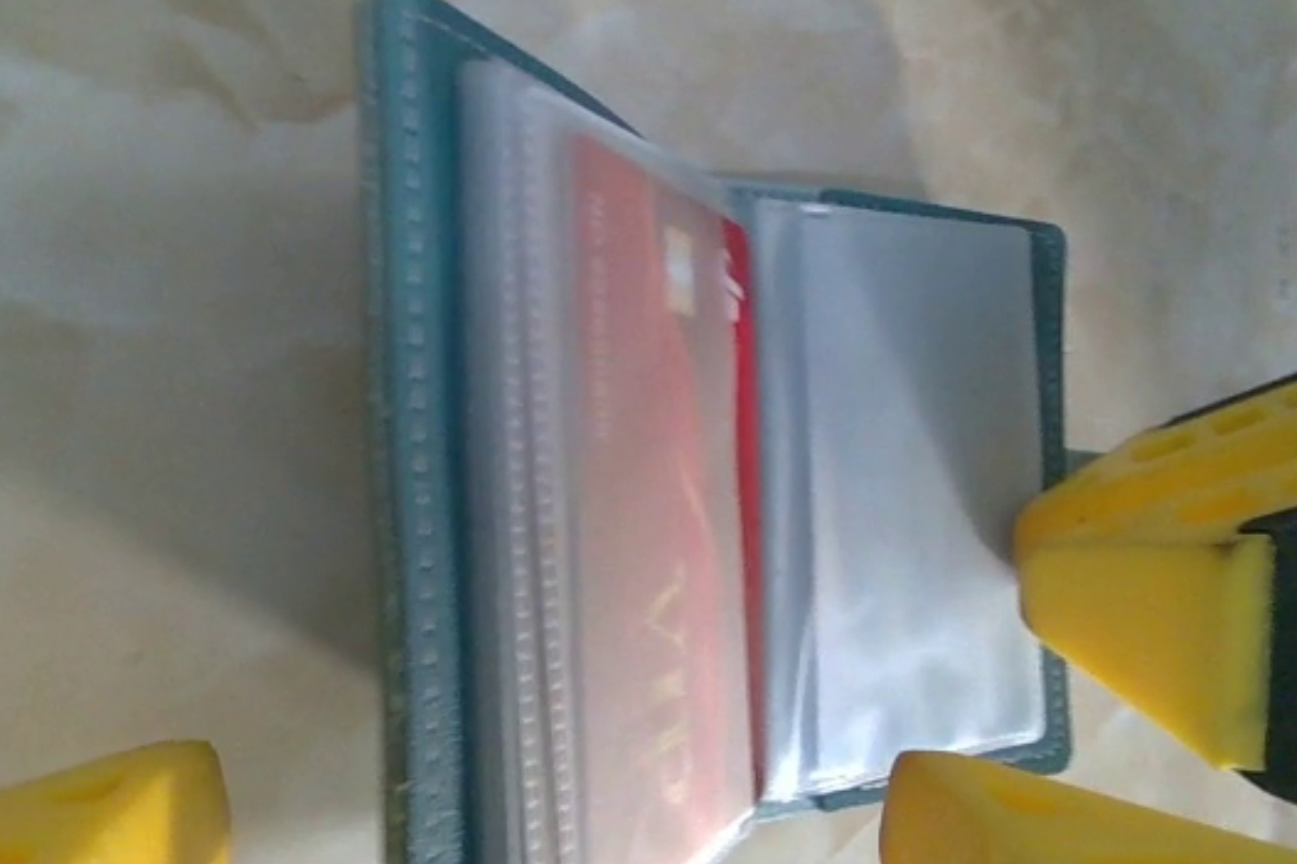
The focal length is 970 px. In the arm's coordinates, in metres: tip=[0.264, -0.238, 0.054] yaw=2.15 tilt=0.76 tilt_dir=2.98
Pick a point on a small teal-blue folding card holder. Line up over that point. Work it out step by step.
Small teal-blue folding card holder: at (422, 584)
Where the gripper would land: (387, 722)
Error right in the picture ≈ -0.015 m (measured in the arm's xy plane; from this camera angle, the point appears right of the landing spot)
Error up in the picture ≈ 0.021 m
Picture right, in the arm's axes = (cos(yaw), sin(yaw)) = (cos(2.15), sin(2.15)) = (-0.547, 0.837)
Picture up, in the arm's axes = (-sin(yaw), cos(yaw)) = (-0.837, -0.547)
Move = error right × picture right + error up × picture up = -0.015 × (-0.547, 0.837) + 0.021 × (-0.837, -0.547) = (-0.009, -0.024) m
Goal = tip + move = (0.264, -0.238) + (-0.009, -0.024) = (0.255, -0.262) m
Length of the move = √((-0.009)² + (-0.024)²) = 0.026 m
Already lined up (within 0.02 m)? 0.026 ≥ 0.02, so no
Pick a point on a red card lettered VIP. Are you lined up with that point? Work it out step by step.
Red card lettered VIP: at (650, 560)
Where the gripper would land: (387, 722)
Error right in the picture ≈ 0.018 m
Error up in the picture ≈ 0.022 m
Picture right, in the arm's axes = (cos(yaw), sin(yaw)) = (cos(2.15), sin(2.15)) = (-0.547, 0.837)
Picture up, in the arm's axes = (-sin(yaw), cos(yaw)) = (-0.837, -0.547)
Move = error right × picture right + error up × picture up = 0.018 × (-0.547, 0.837) + 0.022 × (-0.837, -0.547) = (-0.028, 0.003) m
Goal = tip + move = (0.264, -0.238) + (-0.028, 0.003) = (0.236, -0.235) m
Length of the move = √((-0.028)² + 0.003²) = 0.028 m
Lined up (within 0.02 m)? 0.028 ≥ 0.02, so no
